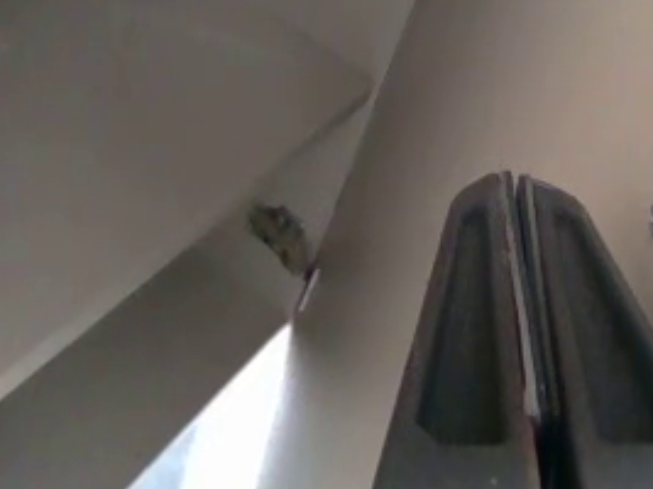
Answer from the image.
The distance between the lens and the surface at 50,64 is 44.0 cm.
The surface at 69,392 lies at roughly 61.6 cm from the camera.
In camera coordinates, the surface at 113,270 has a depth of 37.3 cm.
